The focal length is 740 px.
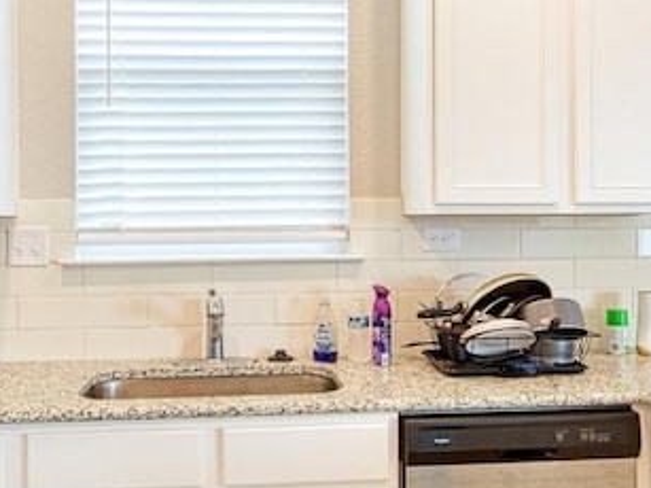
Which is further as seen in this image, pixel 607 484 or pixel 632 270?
pixel 632 270

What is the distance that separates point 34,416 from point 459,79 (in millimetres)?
1468

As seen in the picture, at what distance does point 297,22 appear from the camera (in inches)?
94.9

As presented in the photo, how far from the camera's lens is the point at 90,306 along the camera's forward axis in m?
2.33

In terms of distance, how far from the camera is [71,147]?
233cm

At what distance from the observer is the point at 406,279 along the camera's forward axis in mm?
2462

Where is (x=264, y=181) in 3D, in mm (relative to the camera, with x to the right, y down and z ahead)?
(-204, -207, 2411)

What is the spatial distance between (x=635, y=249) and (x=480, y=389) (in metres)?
0.97

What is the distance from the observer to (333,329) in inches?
93.3

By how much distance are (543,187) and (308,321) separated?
2.79 ft

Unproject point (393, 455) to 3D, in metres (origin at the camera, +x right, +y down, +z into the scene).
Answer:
(0.17, 0.53, 1.88)

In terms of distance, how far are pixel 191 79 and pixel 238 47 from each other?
19 centimetres

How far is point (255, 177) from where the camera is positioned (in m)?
2.41

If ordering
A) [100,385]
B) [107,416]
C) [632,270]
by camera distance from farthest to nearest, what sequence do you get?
[632,270], [100,385], [107,416]

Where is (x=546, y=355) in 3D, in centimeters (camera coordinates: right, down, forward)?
(64, 32, 220)

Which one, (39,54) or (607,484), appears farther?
(39,54)

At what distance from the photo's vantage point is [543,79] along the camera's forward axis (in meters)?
2.20

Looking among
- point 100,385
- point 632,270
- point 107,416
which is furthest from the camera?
point 632,270

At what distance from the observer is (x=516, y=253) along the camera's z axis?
2.51m

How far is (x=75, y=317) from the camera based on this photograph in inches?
91.7

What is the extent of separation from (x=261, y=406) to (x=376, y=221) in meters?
0.84

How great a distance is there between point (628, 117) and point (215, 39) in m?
1.31

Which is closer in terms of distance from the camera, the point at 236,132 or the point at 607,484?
the point at 607,484
